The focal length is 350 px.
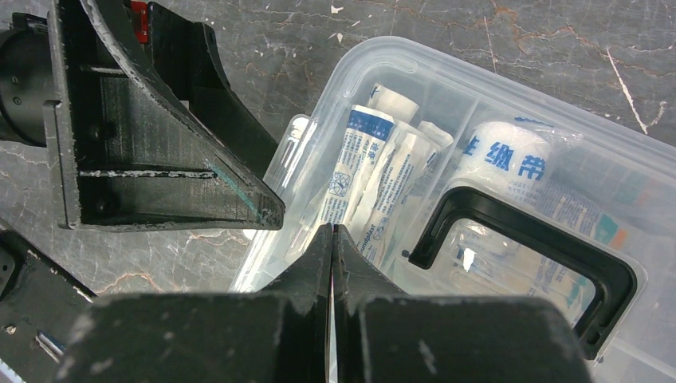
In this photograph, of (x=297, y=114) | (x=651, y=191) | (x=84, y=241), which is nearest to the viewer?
(x=651, y=191)

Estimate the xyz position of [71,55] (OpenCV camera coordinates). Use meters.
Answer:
(-0.093, -0.048, 0.120)

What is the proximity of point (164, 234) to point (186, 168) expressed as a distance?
216mm

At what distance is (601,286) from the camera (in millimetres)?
131

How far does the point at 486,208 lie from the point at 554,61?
0.614 feet

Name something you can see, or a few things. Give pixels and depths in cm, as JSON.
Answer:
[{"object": "bandage roll", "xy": [510, 155], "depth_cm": 14.1}, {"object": "black handle", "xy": [522, 239], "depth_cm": 13.8}]

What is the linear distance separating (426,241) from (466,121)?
5.4 cm

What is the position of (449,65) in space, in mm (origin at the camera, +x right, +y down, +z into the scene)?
(49, -55, 148)

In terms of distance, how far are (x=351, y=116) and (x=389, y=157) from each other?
0.03m

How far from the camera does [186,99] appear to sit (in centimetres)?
21.9

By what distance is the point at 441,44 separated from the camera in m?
0.28

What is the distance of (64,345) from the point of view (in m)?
0.35

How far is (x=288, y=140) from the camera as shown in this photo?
0.17 metres

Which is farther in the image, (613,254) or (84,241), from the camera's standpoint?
(84,241)

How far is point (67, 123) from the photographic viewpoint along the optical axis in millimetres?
123

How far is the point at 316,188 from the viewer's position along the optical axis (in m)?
0.17

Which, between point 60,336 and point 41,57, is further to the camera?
point 60,336

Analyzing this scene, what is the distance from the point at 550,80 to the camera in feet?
0.84
